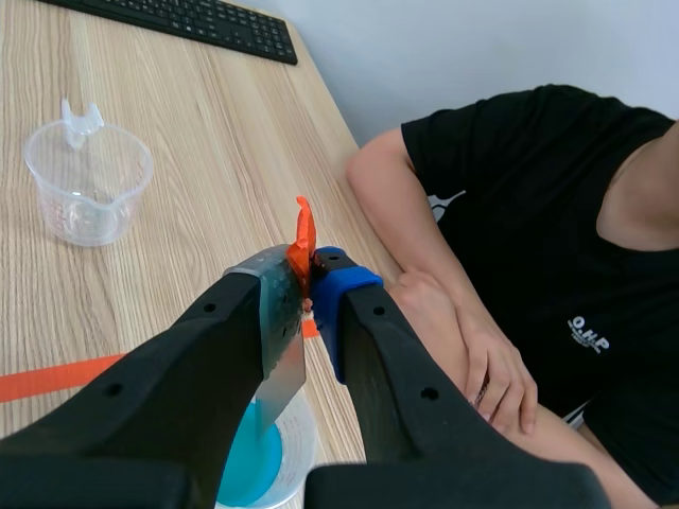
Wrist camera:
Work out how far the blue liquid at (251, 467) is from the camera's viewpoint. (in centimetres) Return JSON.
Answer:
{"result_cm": 33.3}
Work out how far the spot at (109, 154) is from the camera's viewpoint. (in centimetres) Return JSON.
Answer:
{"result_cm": 39.4}
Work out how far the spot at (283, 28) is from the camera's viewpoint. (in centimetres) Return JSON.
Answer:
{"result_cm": 77.2}
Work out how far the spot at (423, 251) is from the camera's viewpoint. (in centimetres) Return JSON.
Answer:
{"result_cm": 54.0}
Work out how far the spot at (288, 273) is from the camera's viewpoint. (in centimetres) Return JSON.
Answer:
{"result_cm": 11.8}
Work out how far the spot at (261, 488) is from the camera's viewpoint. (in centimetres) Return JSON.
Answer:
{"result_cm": 31.9}
